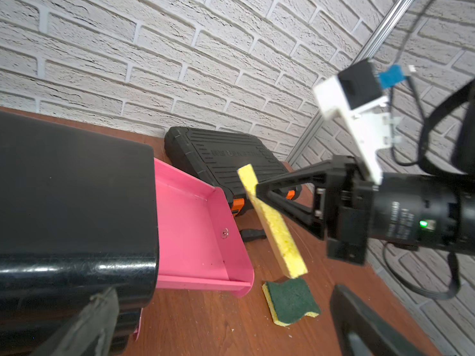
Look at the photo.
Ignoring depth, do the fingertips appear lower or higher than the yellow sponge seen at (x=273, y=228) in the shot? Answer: In the shot, the fingertips appear lower than the yellow sponge seen at (x=273, y=228).
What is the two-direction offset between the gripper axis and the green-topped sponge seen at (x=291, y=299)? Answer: Shift 12.3 cm right and 29.9 cm down.
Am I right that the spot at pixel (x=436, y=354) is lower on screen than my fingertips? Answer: Yep.
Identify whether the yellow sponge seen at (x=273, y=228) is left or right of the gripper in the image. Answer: For the yellow sponge seen at (x=273, y=228), it's right.
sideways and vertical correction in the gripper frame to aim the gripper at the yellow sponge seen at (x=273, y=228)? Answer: It's 5.2 cm right and 7.5 cm down.
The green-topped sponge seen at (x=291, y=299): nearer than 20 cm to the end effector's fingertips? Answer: nope
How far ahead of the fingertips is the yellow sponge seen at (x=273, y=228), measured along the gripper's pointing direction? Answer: The yellow sponge seen at (x=273, y=228): 12.5 cm.
